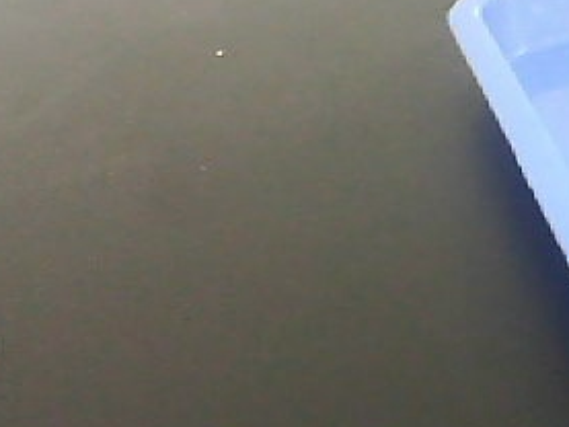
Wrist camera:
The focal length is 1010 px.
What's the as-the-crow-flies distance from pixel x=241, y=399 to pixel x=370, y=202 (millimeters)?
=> Roughly 107 millimeters in a straight line.
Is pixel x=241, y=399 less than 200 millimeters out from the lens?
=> no
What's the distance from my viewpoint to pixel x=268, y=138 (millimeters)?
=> Maybe 453 millimeters.
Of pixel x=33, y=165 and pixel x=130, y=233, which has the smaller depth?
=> Looks like pixel x=130, y=233.
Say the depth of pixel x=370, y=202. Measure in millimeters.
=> 390 millimeters from the camera.
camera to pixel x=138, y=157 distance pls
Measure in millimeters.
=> That's 466 millimeters.
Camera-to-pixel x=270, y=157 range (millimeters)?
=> Roughly 438 millimeters.
